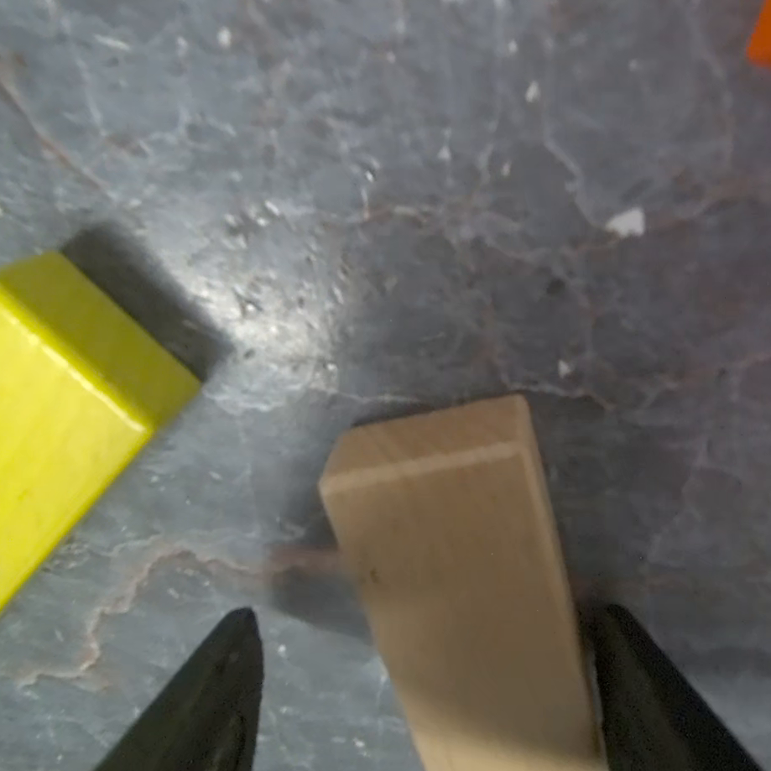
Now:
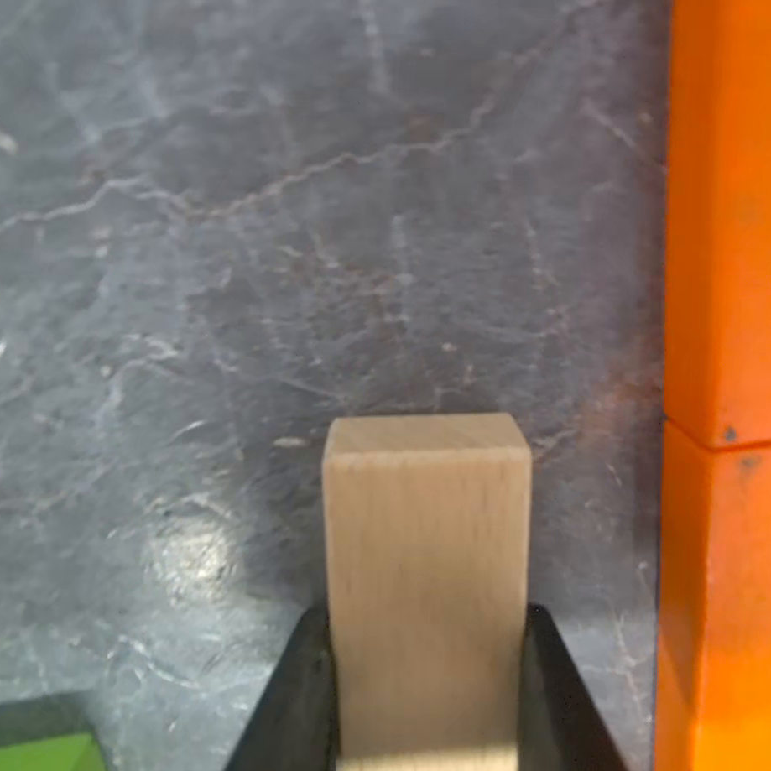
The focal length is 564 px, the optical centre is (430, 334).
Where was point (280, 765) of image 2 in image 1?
on the gripper
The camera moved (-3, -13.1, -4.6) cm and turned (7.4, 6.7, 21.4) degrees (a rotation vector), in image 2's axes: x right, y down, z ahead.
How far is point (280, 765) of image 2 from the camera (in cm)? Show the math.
Same point in image 1: it moves with the camera, so can't triangulate
Depth by eye ≈ 6.4 cm
